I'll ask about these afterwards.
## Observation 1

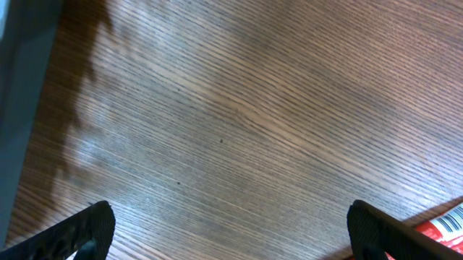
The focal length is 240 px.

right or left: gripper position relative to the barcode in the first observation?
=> Left
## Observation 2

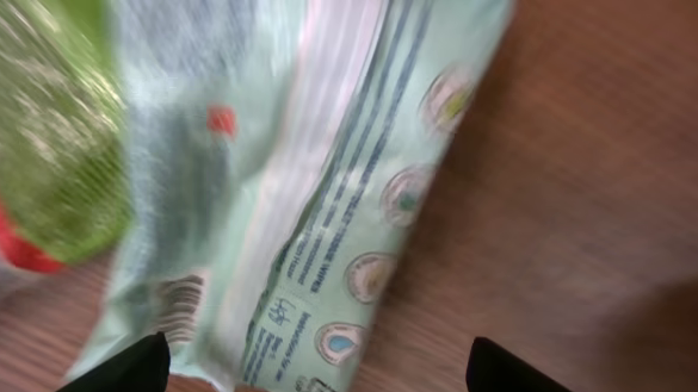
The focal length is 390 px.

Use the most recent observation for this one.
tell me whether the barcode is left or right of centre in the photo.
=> Left
